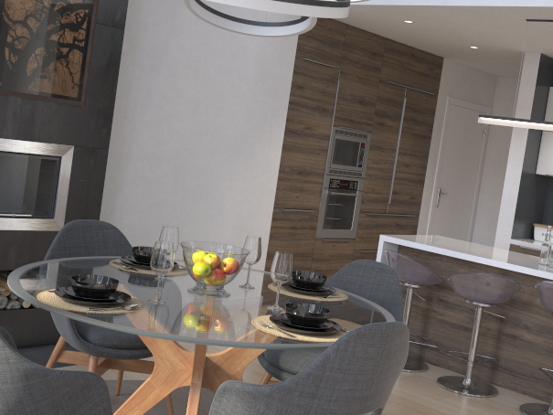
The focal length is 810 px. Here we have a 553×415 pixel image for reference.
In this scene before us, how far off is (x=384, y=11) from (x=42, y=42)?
265 centimetres

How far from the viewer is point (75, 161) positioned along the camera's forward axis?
491cm

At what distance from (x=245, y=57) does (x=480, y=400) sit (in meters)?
3.05

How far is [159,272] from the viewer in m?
2.95

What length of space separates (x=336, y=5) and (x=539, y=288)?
2.58 m

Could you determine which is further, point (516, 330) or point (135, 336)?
point (516, 330)

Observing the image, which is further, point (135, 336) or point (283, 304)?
point (135, 336)

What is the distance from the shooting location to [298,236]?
700cm

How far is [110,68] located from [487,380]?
3.18 meters

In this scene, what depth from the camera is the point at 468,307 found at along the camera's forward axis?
5.52 m

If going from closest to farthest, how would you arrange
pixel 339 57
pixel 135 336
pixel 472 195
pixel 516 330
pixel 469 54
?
pixel 135 336 < pixel 516 330 < pixel 339 57 < pixel 469 54 < pixel 472 195

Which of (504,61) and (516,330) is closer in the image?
(516,330)

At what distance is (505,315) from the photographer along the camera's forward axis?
210 inches

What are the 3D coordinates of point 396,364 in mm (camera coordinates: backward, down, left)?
(-2701, 525, -402)

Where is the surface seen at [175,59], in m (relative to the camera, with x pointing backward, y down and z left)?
(-5.73, -1.03, 0.70)

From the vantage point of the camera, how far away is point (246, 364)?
328 cm

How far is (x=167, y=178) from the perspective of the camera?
5856mm

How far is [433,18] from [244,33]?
10.0ft

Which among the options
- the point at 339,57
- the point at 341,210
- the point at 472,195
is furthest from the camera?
the point at 341,210

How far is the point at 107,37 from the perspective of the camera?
4929 millimetres

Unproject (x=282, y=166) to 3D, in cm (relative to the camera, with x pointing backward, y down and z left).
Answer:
(-672, -34, -6)

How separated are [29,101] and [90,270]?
160cm

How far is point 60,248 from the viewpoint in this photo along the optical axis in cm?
391
